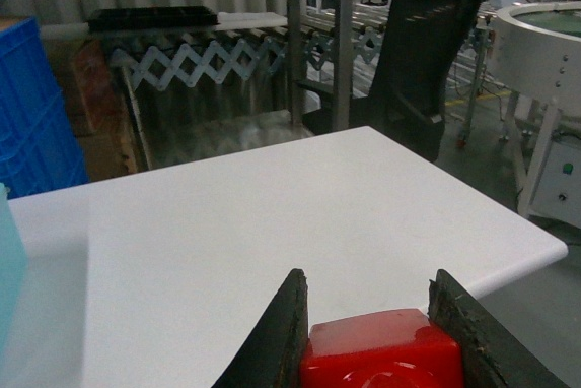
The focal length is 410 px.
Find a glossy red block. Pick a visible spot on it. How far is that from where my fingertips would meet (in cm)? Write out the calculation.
Where the fingertips would meet: pixel (366, 290), depth ≈ 10.1 cm
Glossy red block: pixel (380, 362), depth ≈ 7.4 cm
Forward = object depth - fingertip depth = 7.4 - 10.1 = -2.7 cm
Right of the fingertips ≈ 0.0 cm
Down from the fingertips ≈ 0.7 cm
Straight-line distance = √(forward² + right² + down²) = √((-2.7)² + 0.0² + 0.7²) = 2.8 cm
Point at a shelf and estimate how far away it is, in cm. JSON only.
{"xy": [344, 37], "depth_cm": 105.4}
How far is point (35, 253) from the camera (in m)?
0.525
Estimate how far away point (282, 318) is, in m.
0.081
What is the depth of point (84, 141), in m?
1.040
